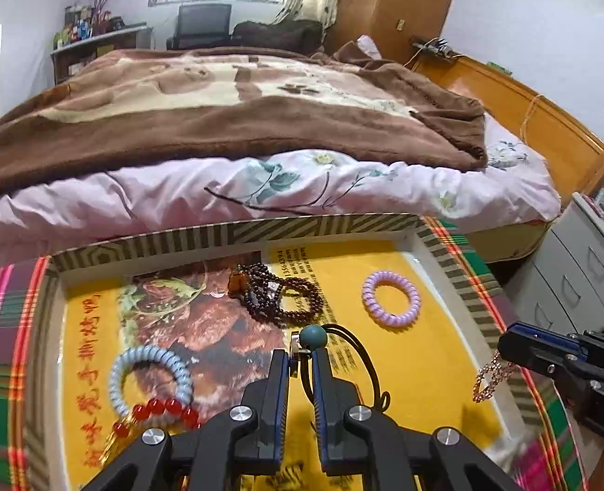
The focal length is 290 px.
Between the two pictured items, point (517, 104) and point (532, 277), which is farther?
point (517, 104)

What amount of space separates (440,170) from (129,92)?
79.3 cm

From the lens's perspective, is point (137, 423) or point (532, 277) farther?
point (532, 277)

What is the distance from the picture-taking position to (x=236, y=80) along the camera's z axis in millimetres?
822

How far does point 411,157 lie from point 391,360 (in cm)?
54.9

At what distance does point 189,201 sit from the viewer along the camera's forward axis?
14.86 inches

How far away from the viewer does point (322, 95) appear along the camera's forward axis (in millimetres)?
835

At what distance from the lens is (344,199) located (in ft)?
1.479

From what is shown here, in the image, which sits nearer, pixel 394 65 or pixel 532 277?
pixel 532 277

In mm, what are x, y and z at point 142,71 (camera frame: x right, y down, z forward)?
(-533, -616, 735)

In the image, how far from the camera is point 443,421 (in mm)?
155

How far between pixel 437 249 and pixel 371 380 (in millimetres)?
139

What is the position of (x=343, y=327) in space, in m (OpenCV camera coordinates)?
(0.029, 0.057, 0.194)

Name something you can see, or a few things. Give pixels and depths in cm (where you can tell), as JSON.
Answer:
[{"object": "teal bead", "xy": [313, 337], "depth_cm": 11.9}, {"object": "bed", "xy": [212, 111], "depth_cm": 55.7}, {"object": "purple coil hair tie", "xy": [392, 299]}, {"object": "pale blue coil tie", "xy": [152, 376]}, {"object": "dark red bead bracelet", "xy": [287, 295]}, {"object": "shallow tray", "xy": [231, 239], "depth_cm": 21.4}]

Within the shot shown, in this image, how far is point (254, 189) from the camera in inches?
16.23

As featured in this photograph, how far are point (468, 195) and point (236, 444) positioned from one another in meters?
0.677

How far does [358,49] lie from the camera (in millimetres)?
1473

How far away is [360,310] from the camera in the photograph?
0.210m
